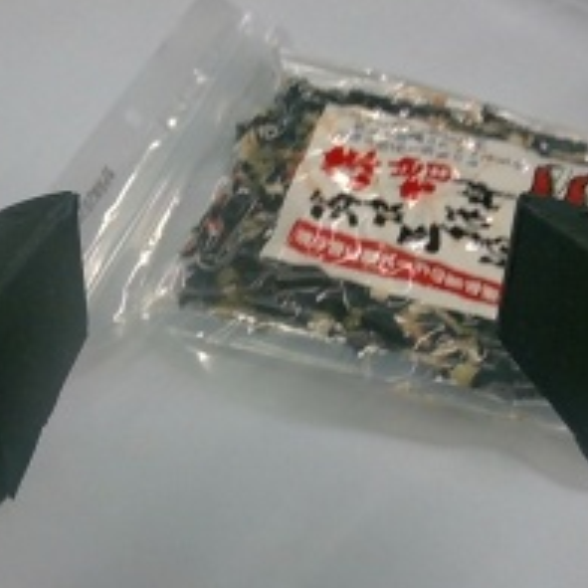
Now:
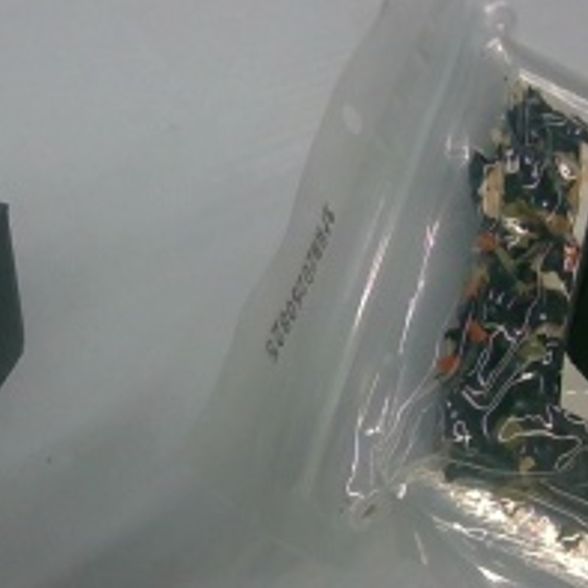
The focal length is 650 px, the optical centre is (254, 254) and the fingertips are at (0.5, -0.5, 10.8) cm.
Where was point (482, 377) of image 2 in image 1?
[213, 250]
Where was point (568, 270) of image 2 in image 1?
[290, 180]
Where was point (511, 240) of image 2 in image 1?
[253, 170]
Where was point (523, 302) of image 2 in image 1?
[250, 203]
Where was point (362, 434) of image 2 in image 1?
[128, 290]
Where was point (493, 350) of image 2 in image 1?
[223, 233]
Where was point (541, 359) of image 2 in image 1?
[258, 234]
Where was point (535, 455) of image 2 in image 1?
[238, 282]
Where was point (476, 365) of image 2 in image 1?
[210, 244]
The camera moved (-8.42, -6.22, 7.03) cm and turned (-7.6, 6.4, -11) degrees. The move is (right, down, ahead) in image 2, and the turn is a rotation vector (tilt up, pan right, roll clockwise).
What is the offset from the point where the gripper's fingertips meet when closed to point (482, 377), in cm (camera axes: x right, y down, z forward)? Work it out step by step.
Match in image 1: (213, 250)
Lens distortion: small
Corrected for the turn = (213, 250) rotated by (7.6, -6.4, 11) degrees = (149, 148)
Parallax in x = 149 - 482 = -333 px
Pixels from centre = 149 - 254 = -105 px
Depth = (focal length * move right - pixels from centre * move ahead) / parallax = (650 * (-8.42) - (-105) * 7.03) / (-333) = (-5473 - (-738.15)) / (-333) = -4734.85 / (-333) = 14.2 cm
Right of the camera = (x - centre x) * depth / focal length = (482 - 254) * 14.2 / 650 = 5.0 cm
Down from the camera = (y - centre y) * depth / focal length = (377 - 254) * 14.2 / 650 = 2.7 cm
Offset = (right, down, depth) - fingertips = (5.0, 2.7, 14.2) - (0.5, -0.5, 10.8) = (4.5, 3.2, 3.4) cm
If I closed now, would that point be between the fingertips? no
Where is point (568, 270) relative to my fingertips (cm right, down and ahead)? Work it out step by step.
Match in image 1: (290, 180)
Lens distortion: small
Corrected for the turn = (290, 180) rotated by (7.6, -6.4, 11) degrees = (240, 93)
Parallax in x = 240 - 568 = -328 px
Pixels from centre = 240 - 254 = -14 px
Depth = (focal length * move right - pixels from centre * move ahead) / parallax = (650 * (-8.42) - (-14) * 7.03) / (-328) = (-5473 - (-98.42)) / (-328) = -5374.58 / (-328) = 16.4 cm
Right of the camera = (x - centre x) * depth / focal length = (568 - 254) * 16.4 / 650 = 7.9 cm
Down from the camera = (y - centre y) * depth / focal length = (270 - 254) * 16.4 / 650 = 0.4 cm
Offset = (right, down, depth) - fingertips = (7.9, 0.4, 16.4) - (0.5, -0.5, 10.8) = (7.4, 0.9, 5.6) cm
If I closed now, would that point be between the fingertips? no
